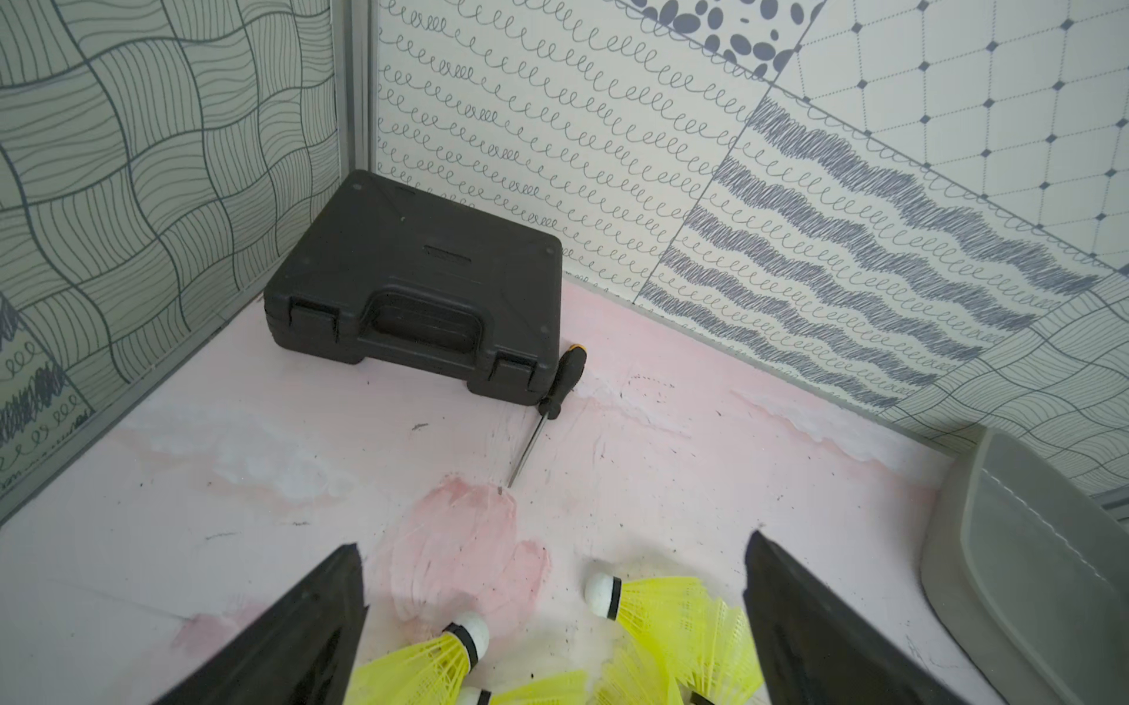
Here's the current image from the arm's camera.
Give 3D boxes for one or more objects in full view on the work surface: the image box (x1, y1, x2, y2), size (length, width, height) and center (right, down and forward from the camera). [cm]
1. black plastic tool case: [264, 170, 562, 405], [22.1, 17.4, 6.6], [-12.0, -5.2, 37.6] cm

